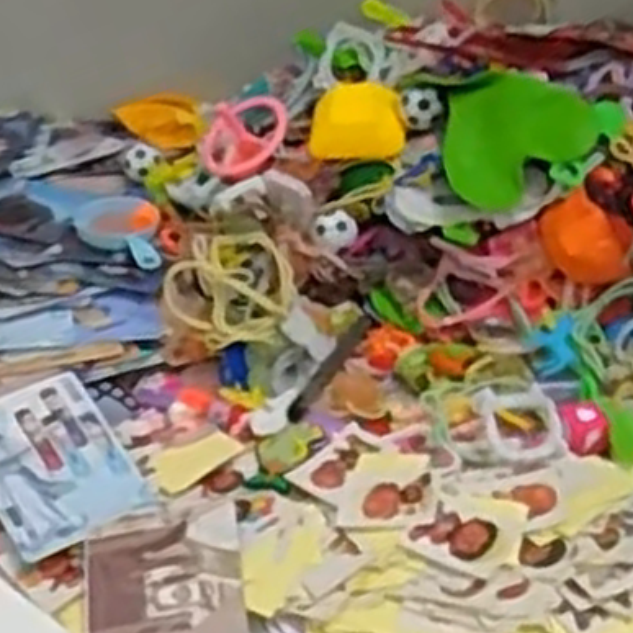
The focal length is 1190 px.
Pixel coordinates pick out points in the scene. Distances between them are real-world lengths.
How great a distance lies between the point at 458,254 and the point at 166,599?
0.690ft

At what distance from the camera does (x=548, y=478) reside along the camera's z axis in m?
0.474

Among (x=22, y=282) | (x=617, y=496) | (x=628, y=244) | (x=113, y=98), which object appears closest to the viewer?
(x=617, y=496)

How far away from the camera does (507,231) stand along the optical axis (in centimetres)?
54.3

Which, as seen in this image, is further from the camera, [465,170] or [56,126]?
[56,126]

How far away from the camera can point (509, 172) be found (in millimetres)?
541

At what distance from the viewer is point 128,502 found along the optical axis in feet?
1.634

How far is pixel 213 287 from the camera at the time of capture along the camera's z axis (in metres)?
0.573

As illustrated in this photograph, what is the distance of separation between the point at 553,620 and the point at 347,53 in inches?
12.96

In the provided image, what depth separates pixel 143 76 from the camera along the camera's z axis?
0.738 m

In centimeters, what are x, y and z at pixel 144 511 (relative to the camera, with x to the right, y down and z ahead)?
(-7.1, 8.1, 48.8)

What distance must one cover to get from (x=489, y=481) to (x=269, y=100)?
25.4 cm

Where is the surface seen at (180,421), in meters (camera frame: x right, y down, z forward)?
(-0.063, 0.048, 0.544)

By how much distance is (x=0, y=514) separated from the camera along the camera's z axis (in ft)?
1.599

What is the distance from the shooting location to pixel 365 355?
0.557 meters

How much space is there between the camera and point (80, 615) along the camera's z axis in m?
0.469

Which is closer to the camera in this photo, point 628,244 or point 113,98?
point 628,244

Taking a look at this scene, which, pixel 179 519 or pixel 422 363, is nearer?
pixel 179 519

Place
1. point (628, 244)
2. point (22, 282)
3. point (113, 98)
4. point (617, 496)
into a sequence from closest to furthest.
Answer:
1. point (617, 496)
2. point (628, 244)
3. point (22, 282)
4. point (113, 98)

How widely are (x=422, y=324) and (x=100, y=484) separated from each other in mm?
169

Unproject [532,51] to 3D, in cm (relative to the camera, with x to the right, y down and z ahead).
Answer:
(10.7, -13.1, 59.8)

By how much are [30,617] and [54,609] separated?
0.034ft

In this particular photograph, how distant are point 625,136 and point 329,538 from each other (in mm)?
223
